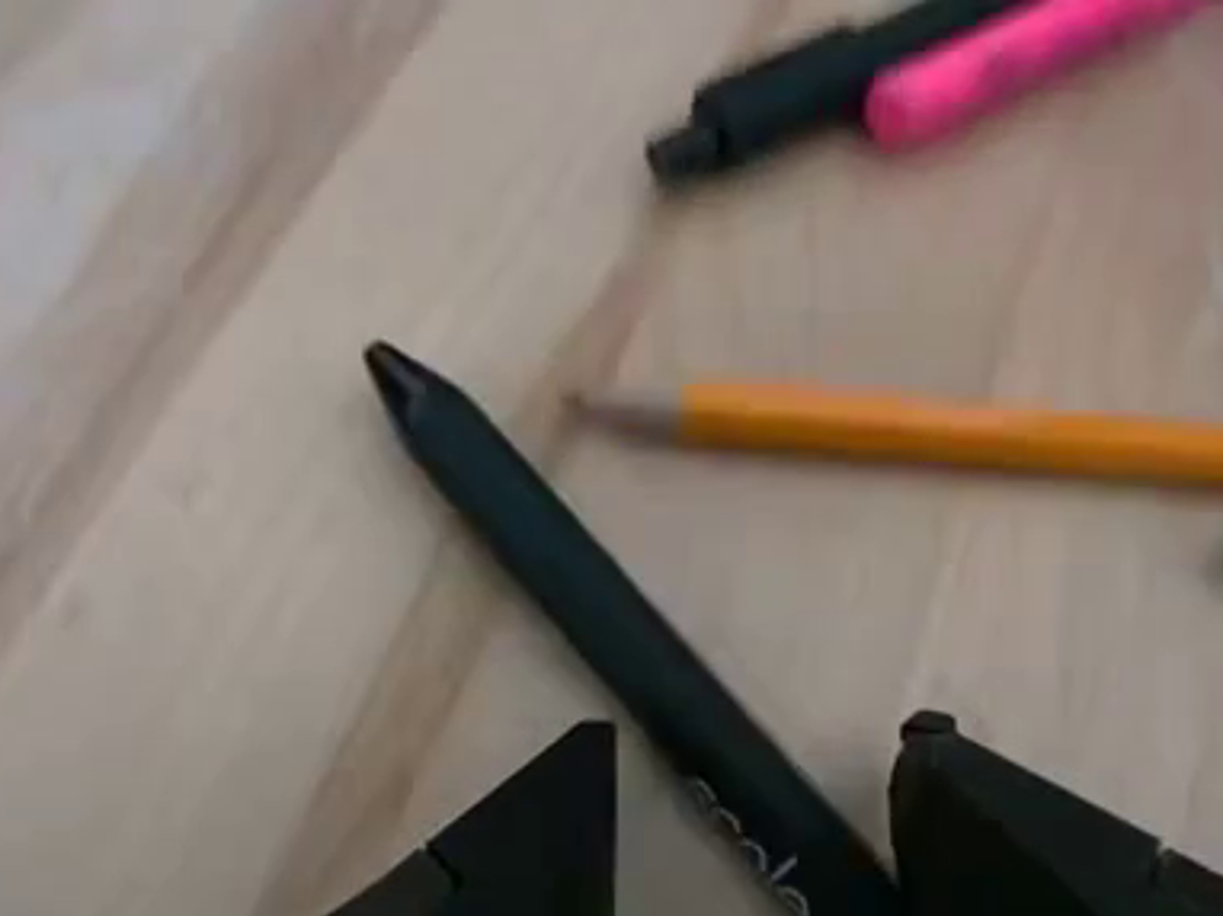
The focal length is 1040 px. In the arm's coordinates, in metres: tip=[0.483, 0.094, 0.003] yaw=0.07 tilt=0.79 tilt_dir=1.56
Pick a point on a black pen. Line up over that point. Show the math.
Black pen: at (581, 626)
Where the gripper would land: (746, 761)
Offset right in the image ≈ -0.018 m
Offset up in the image ≈ 0.015 m
Image right, in the arm's axes = (cos(yaw), sin(yaw)) = (cos(0.07), sin(0.07)) = (0.998, 0.070)
Image up, in the arm's axes = (-sin(yaw), cos(yaw)) = (-0.070, 0.998)
Move = offset right × image right + offset up × image up = -0.018 × (0.998, 0.070) + 0.015 × (-0.070, 0.998) = (-0.019, 0.014) m
New position = tip + move = (0.483, 0.094) + (-0.019, 0.014) = (0.464, 0.108) m
Length of the move = √((-0.019)² + 0.014²) = 0.024 m
Lined up before moving (within 0.02 m)? 0.024 ≥ 0.02, so no
